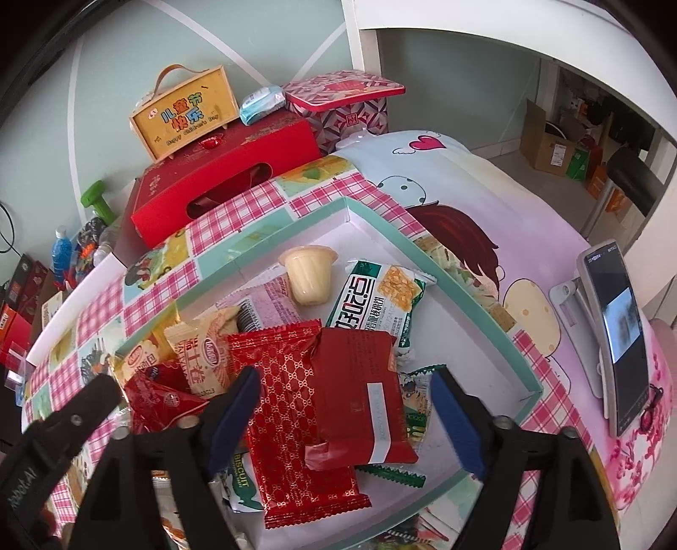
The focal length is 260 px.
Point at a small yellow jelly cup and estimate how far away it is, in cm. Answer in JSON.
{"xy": [309, 275], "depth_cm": 19.1}
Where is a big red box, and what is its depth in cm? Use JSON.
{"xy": [224, 186], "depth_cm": 35.6}
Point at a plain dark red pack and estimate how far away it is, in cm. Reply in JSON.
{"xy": [360, 393], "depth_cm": 12.1}
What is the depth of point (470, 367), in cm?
16.3
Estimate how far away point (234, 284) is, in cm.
23.1
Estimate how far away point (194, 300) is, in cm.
21.6
